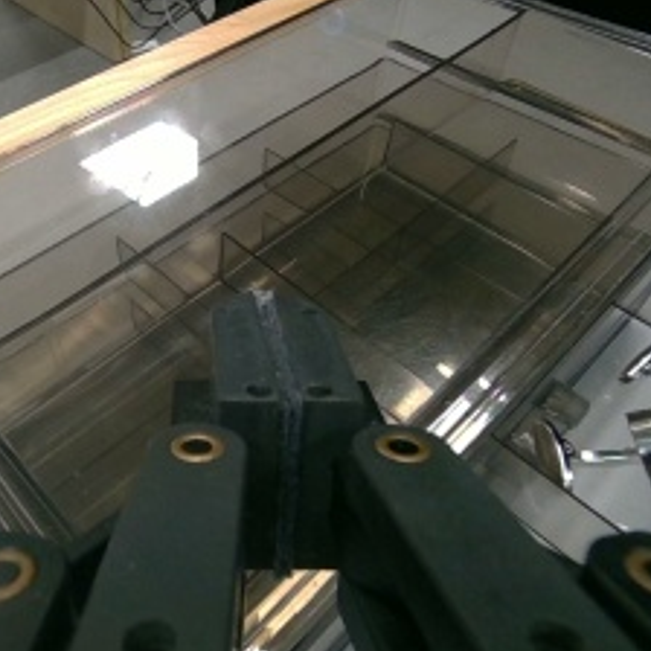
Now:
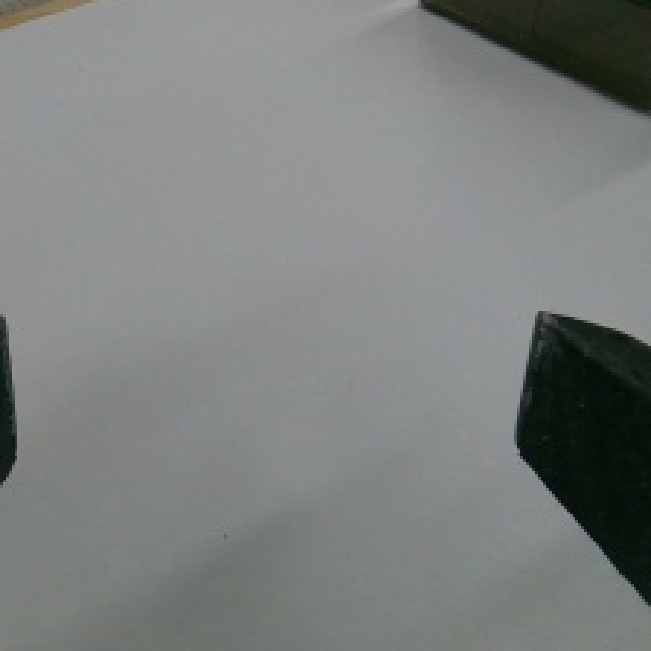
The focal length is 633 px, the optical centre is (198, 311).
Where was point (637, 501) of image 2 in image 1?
on the gripper
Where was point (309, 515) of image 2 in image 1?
out of view
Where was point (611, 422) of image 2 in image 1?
on the gripper
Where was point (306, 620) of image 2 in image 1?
out of view
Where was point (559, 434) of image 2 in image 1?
on the gripper
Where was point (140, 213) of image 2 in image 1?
out of view
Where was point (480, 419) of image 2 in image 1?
out of view
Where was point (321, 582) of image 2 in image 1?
out of view
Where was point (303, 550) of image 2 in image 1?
out of view
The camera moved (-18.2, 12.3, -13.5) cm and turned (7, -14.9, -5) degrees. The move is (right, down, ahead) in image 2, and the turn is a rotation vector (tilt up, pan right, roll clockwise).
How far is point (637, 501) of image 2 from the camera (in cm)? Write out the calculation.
Same point in image 1: it moves with the camera, so can't triangulate
Depth by eye: about 7.7 cm
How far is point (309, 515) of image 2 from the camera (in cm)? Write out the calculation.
Same point in image 1: out of view, so can't triangulate
Depth by eye: about 20.5 cm
